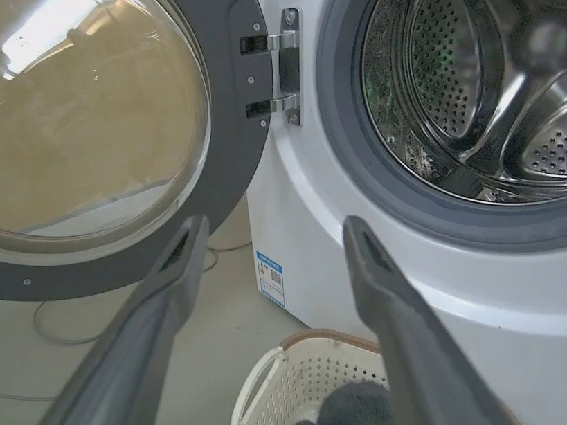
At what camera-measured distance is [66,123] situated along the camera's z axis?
0.302m

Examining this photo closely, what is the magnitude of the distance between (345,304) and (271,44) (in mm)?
377

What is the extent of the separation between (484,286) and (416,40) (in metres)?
0.525

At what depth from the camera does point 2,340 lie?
2.165ft

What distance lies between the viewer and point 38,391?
0.569m

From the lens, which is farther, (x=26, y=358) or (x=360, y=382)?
(x=26, y=358)

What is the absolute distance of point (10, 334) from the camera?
671mm

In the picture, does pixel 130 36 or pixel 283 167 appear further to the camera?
pixel 283 167

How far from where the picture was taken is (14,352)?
0.634 meters

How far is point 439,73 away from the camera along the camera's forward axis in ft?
2.204

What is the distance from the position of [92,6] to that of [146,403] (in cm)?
32.5

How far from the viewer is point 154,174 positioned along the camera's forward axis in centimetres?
34.8

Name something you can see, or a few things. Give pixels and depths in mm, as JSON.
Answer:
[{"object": "hinge", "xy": [287, 65], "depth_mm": 418}]

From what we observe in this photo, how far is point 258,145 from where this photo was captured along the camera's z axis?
1.423 ft

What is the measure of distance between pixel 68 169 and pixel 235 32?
0.730ft

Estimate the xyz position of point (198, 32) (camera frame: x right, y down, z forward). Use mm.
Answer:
(-87, -184, 339)

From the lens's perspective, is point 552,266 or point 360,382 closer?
point 552,266

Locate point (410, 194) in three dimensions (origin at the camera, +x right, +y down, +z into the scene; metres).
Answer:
(0.153, -0.022, 0.419)
